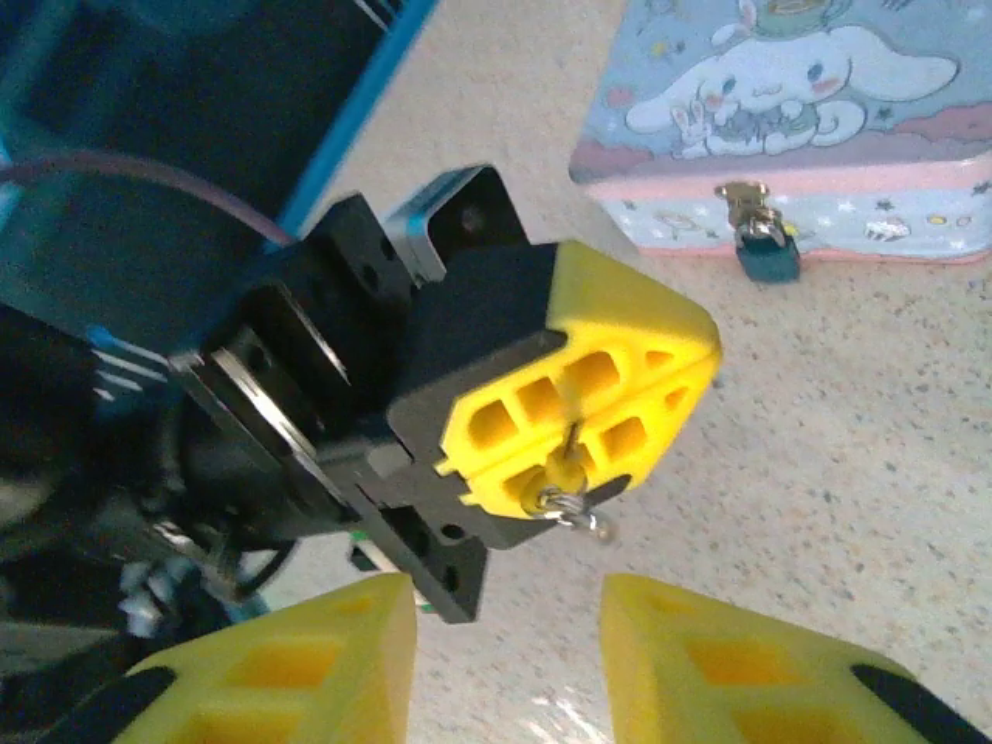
<question>Would cropping away the left half of this picture keep the tiny dark padlock at (x=764, y=248) in view?</question>
<answer>yes</answer>
<question>Suppose the key at (x=561, y=481) leans over sideways onto the tiny dark padlock at (x=764, y=248). Which side of the key at (x=561, y=481) should be propped, left or right, camera's view?</question>
<answer>right</answer>
<question>If a sonar at the camera pinged, whose echo would come back last, the key at (x=561, y=481) or the tiny dark padlock at (x=764, y=248)?</question>
<answer>the tiny dark padlock</answer>
